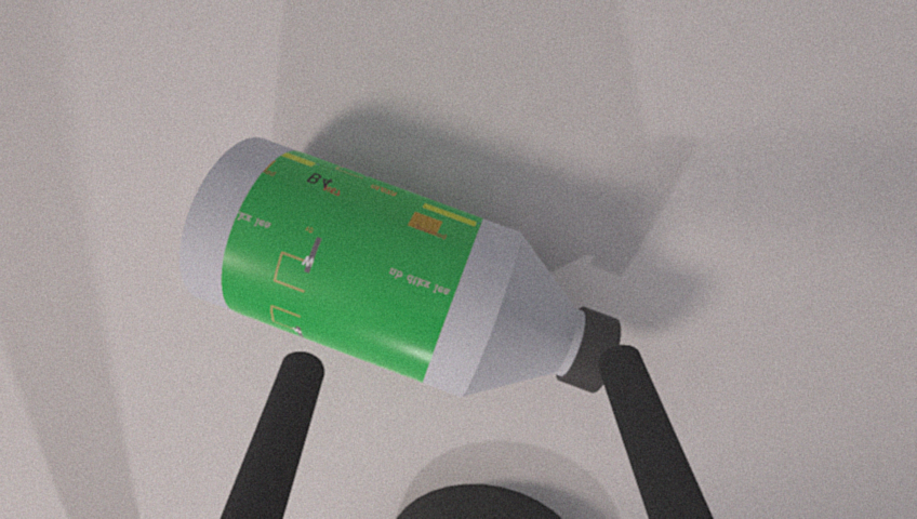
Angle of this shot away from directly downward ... 20°
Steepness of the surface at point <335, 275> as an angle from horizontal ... 15°
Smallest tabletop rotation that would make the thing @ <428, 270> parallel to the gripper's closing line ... 20°
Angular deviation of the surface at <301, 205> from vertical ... 45°
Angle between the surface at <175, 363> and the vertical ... 90°
